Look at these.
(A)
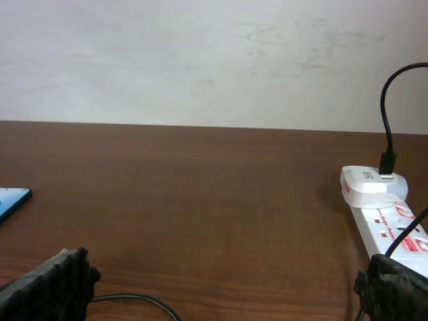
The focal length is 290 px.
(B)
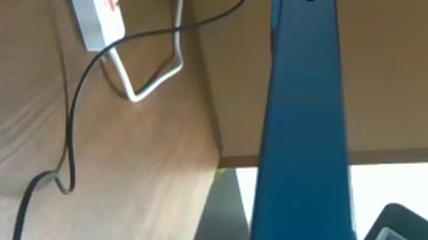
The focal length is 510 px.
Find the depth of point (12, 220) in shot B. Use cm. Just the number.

46.1

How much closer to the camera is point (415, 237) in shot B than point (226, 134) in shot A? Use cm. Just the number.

41.0

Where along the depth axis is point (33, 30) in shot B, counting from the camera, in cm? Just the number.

49.8

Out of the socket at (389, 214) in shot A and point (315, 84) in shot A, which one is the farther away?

point (315, 84) in shot A

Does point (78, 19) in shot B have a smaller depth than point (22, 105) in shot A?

Yes.

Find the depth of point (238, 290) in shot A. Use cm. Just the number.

28.2

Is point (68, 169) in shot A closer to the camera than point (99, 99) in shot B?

Yes.

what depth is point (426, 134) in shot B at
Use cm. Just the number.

97.2

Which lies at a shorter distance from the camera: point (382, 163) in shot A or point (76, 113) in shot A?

point (382, 163) in shot A

